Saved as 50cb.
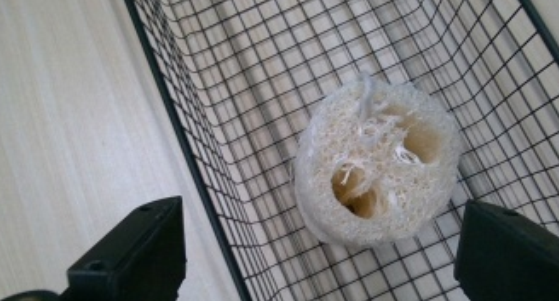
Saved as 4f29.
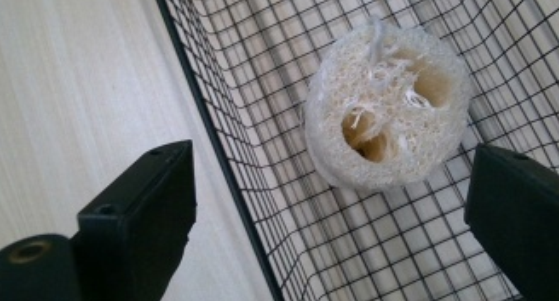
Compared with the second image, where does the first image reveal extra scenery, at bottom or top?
Top.
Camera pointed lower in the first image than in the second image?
No.
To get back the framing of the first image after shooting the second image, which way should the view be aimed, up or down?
Up.
